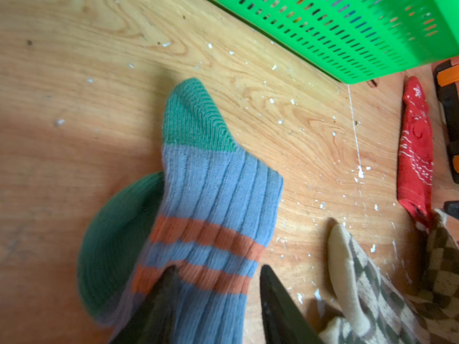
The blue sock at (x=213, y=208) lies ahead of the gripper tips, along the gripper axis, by 14 millimeters.
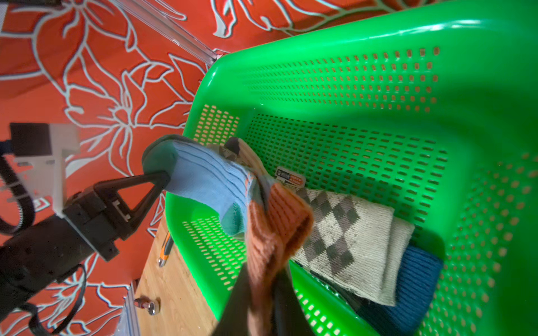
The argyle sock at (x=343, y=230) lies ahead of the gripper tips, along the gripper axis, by 78 millimeters.
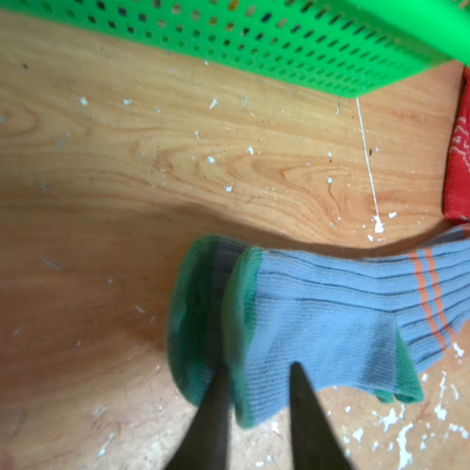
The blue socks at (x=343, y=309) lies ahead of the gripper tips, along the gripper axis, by 59 millimeters.
